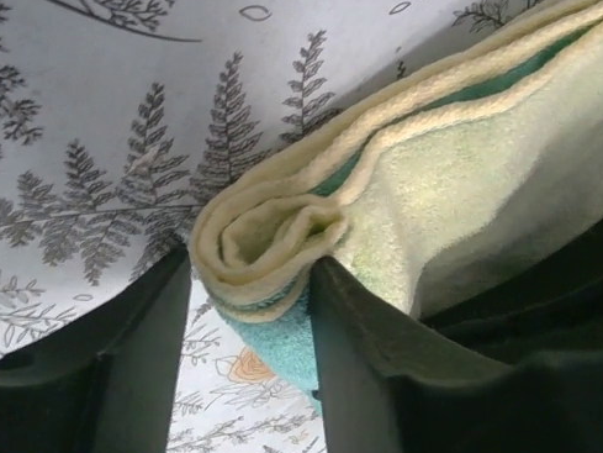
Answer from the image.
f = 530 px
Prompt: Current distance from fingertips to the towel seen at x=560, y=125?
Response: ~0.099 m

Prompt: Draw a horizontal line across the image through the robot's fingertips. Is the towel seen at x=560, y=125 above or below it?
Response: above

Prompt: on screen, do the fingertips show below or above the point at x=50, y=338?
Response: above

